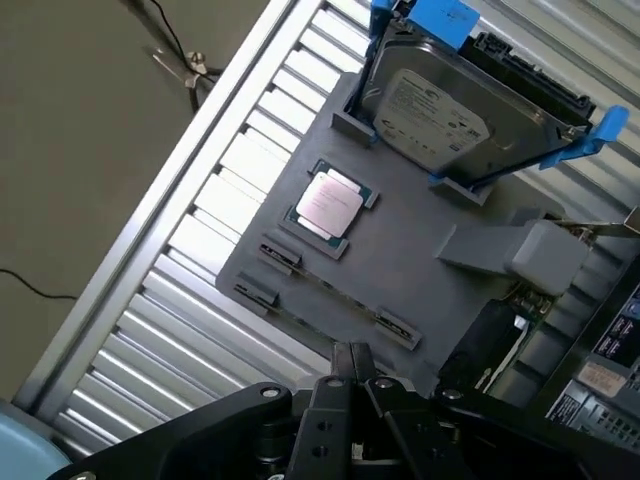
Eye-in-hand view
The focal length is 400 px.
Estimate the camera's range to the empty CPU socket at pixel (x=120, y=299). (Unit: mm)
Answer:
I can't spot any empty CPU socket.
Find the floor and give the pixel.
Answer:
(x=81, y=149)
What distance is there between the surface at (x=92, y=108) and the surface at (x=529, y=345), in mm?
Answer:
roughly 1321 mm
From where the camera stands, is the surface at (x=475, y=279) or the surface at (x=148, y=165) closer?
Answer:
the surface at (x=475, y=279)
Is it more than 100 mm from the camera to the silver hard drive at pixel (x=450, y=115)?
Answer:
yes
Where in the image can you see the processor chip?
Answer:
(x=328, y=203)
